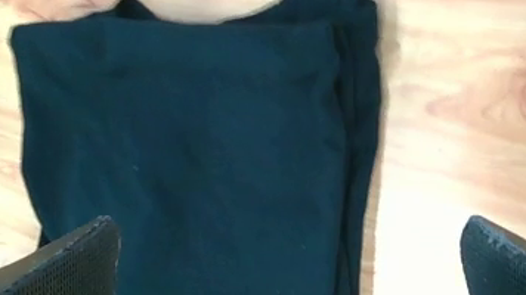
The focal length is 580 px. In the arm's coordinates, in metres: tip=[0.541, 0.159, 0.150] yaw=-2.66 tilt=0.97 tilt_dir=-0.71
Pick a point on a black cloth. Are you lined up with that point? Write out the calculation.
Black cloth: pixel (220, 137)
Going straight down, the gripper lands at: (427, 200)
Offset right in the picture ≈ -0.096 m
Offset up in the picture ≈ 0.031 m
Picture right, in the arm's axes = (cos(yaw), sin(yaw)) = (cos(-2.66), sin(-2.66)) = (-0.886, -0.463)
Picture up, in the arm's axes = (-sin(yaw), cos(yaw)) = (0.463, -0.886)
Move = offset right × picture right + offset up × picture up = -0.096 × (-0.886, -0.463) + 0.031 × (0.463, -0.886) = (0.099, 0.017) m
Goal = tip + move = (0.541, 0.159) + (0.099, 0.017) = (0.640, 0.176) m
Length of the move = √(0.099² + 0.017²) = 0.100 m
Lined up (within 0.02 m)? 0.100 ≥ 0.02, so no
